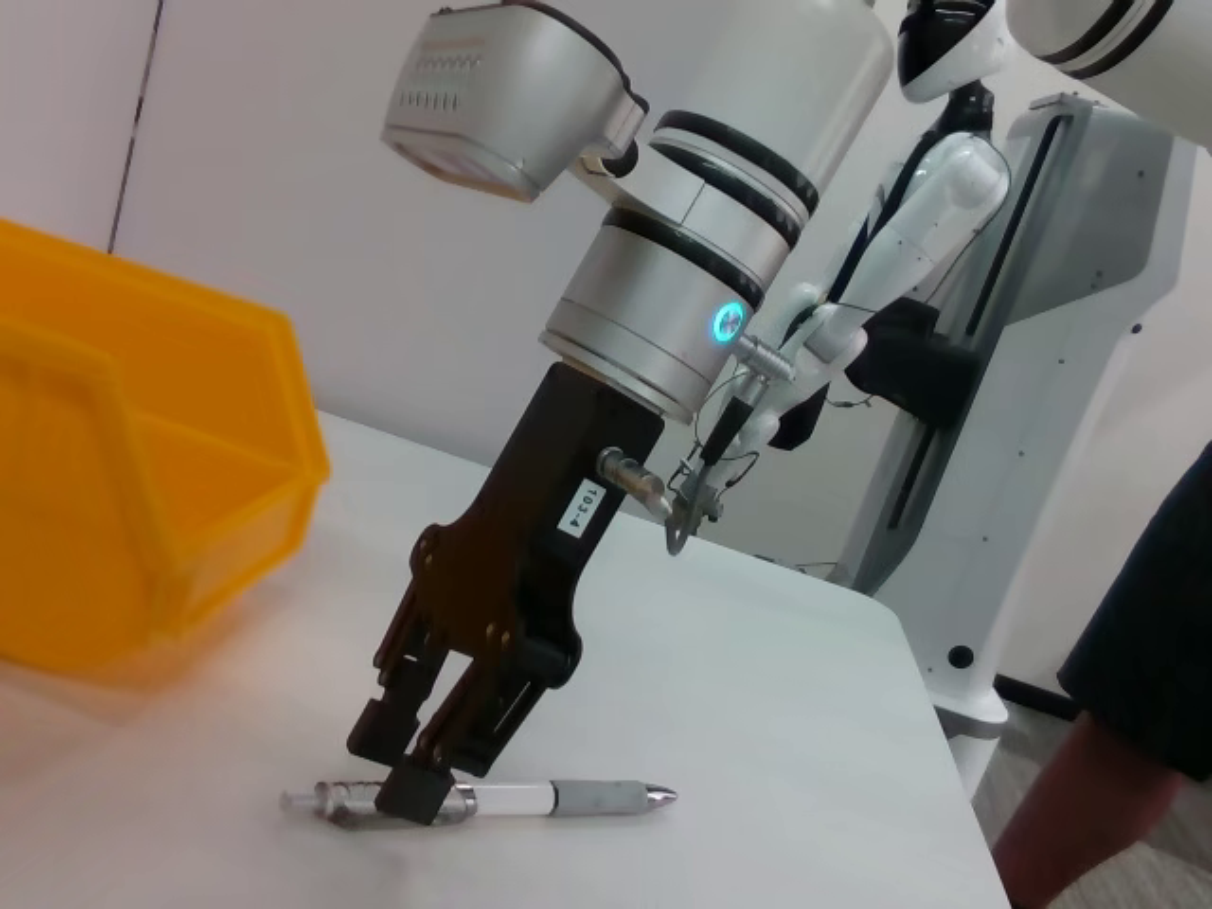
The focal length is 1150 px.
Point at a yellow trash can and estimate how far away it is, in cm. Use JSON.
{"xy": [154, 493], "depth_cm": 36.6}
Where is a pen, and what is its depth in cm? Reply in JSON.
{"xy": [495, 802], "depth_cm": 40.4}
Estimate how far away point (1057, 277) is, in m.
1.865
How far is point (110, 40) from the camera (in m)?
0.749
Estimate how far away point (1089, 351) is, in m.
1.841
